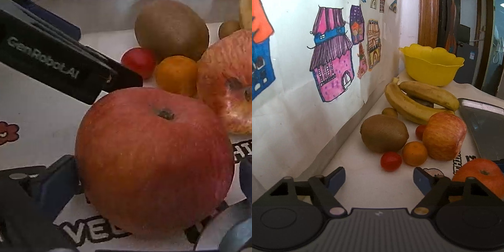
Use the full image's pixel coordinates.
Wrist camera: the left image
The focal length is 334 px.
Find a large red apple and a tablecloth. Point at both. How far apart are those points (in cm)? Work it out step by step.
Large red apple: at (156, 162), depth ≈ 11.3 cm
Tablecloth: at (31, 113), depth ≈ 21.2 cm
Gap in the image plane ≈ 8.5 cm
Depth gap = 21.2 - 11.3 = 9.9 cm
Total distance = sqrt(gap in the image plane^2 + depth gap^2) = sqrt(8.5^2 + 9.9^2) = 13.0 cm
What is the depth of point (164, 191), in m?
0.11
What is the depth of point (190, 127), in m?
0.12
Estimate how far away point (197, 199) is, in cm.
11.7
